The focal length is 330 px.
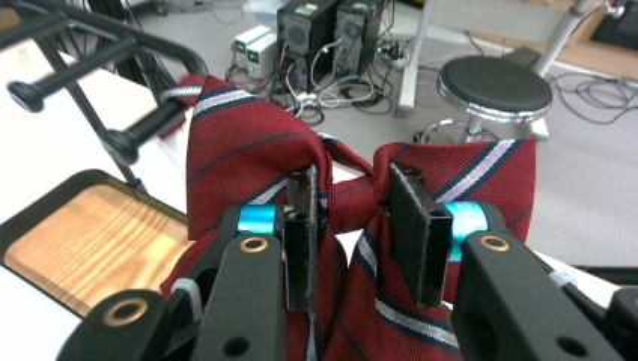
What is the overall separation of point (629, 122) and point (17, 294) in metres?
2.29

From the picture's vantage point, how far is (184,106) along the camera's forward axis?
100 millimetres

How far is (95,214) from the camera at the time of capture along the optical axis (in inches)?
11.31

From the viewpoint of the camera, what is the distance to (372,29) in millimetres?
1583

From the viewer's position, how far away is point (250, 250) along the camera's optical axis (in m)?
0.07

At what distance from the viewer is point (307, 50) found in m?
1.42

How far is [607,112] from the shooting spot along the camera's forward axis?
1.68m

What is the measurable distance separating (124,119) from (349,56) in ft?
4.45

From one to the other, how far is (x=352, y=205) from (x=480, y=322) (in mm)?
41

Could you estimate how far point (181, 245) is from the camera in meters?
0.27

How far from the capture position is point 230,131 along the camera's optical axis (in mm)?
95

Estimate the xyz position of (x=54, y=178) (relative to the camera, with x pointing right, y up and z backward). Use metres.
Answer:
(-0.264, 0.002, -0.325)

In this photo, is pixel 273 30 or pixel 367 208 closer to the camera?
pixel 367 208

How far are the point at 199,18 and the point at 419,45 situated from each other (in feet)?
4.63

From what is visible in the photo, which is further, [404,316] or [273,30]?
[273,30]

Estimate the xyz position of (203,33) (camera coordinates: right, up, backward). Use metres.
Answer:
(-0.691, 0.881, -1.961)

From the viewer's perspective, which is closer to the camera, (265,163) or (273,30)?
(265,163)
